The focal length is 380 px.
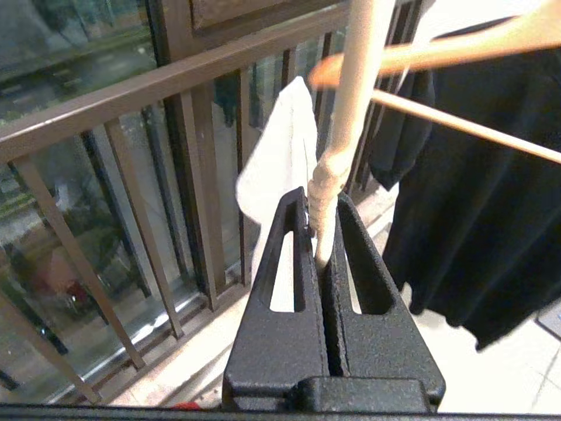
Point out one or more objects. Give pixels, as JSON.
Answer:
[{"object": "hanger", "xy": [327, 180]}]

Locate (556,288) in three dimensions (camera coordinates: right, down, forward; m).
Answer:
(0.460, 0.130, 0.626)

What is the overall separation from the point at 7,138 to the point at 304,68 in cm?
56.2

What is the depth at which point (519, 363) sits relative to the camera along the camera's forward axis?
4.380 feet

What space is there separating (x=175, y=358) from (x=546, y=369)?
1286 millimetres

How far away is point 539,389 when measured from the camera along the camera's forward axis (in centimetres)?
128.7

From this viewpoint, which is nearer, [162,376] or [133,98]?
[133,98]

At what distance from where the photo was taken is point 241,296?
1.225 metres

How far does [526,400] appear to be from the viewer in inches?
49.52

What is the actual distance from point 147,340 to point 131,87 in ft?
2.445

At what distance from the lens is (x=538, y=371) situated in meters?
1.329

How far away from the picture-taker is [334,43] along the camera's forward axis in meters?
0.822

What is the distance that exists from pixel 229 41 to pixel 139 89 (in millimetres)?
184

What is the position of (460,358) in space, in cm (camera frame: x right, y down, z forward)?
(63.3, 52.0, 132.0)

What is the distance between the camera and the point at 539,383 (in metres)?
1.299

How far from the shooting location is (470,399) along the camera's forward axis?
123.5cm
